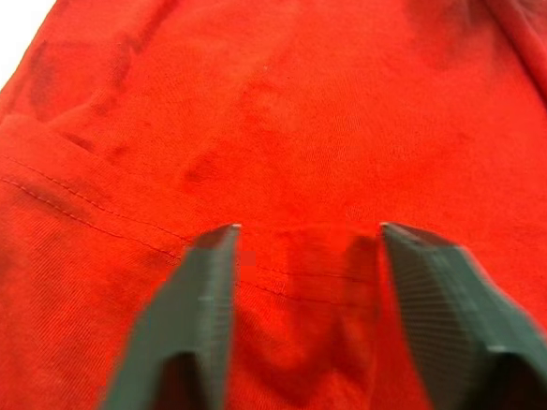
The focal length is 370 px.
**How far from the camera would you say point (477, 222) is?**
117 mm

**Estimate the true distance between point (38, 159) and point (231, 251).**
65 mm

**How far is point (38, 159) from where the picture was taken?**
102 mm

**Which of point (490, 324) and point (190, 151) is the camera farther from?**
point (190, 151)

